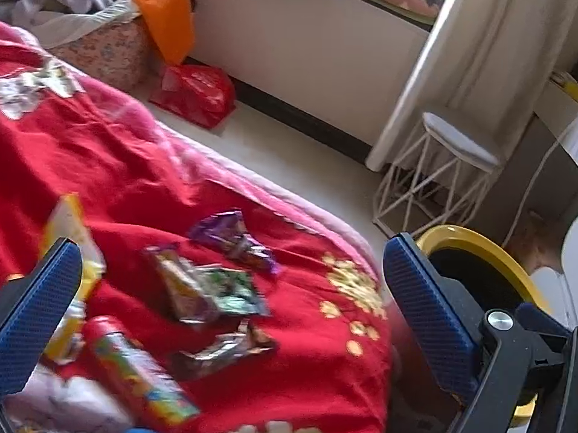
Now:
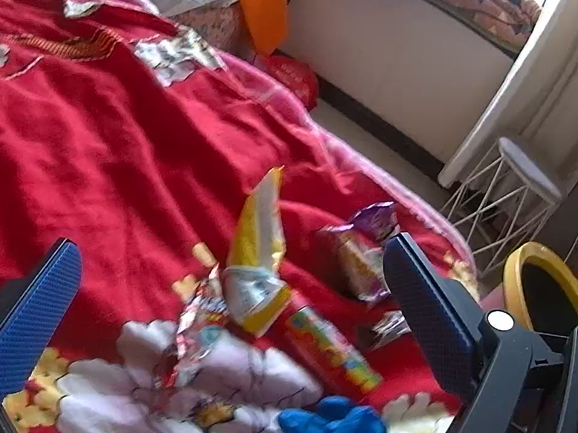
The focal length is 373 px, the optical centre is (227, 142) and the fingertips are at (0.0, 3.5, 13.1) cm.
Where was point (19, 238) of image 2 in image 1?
out of view
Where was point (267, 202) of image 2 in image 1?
[68, 227]
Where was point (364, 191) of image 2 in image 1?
[212, 200]
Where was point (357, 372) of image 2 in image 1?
[161, 404]
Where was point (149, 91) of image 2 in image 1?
out of view
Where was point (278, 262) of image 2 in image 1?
[89, 287]
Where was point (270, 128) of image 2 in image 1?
[108, 148]
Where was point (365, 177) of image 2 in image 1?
[213, 184]
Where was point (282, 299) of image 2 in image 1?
[69, 328]
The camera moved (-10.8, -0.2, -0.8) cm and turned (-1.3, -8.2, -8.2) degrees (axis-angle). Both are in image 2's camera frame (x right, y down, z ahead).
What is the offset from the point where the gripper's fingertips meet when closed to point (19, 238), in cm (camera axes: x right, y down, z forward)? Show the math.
Match in image 1: out of view, so can't triangulate
Depth by eye ~ 20.2 cm
Right of the camera ~ -13.1 cm
Down from the camera ~ 6.0 cm
Offset = (right, down, depth) - fingertips = (-13.1, 6.0, 20.2) - (0.0, 3.5, 13.1) = (-13.1, 2.5, 7.1) cm
Between the fingers? no
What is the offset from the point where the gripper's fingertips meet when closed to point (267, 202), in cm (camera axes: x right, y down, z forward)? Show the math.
Match in image 1: (68, 227)
Lens distortion: too large to triangulate
Depth by eye ~ 24.8 cm
Right of the camera = (x - centre x) * depth / focal length = (267 - 227) * 24.8 / 373 = 2.7 cm
Down from the camera = (y - centre y) * depth / focal length = (202 - 142) * 24.8 / 373 = 4.0 cm
Offset = (right, down, depth) - fingertips = (2.7, 4.0, 24.8) - (0.0, 3.5, 13.1) = (2.7, 0.5, 11.7) cm
Between the fingers? no
